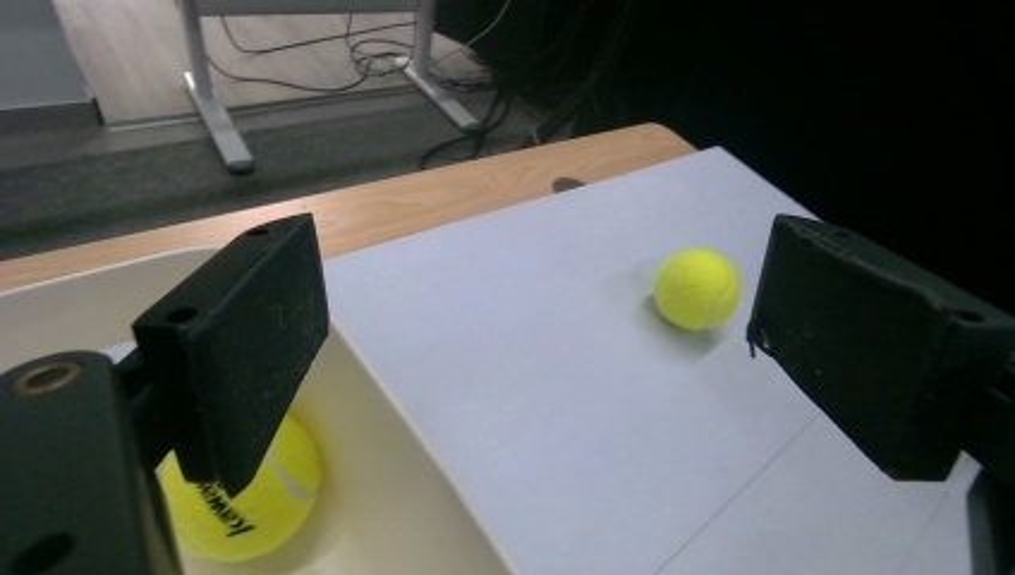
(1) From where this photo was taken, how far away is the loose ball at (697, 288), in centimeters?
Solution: Approx. 39.3 cm
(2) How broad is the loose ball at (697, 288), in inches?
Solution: Approx. 2.6 in
